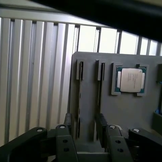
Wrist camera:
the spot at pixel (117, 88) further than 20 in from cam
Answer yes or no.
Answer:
No
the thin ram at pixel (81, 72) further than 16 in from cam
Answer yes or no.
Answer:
No
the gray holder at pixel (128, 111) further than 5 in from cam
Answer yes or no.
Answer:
Yes
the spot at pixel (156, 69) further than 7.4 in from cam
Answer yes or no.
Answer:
Yes
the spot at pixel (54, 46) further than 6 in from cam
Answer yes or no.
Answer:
Yes
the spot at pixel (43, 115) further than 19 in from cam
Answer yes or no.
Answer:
No
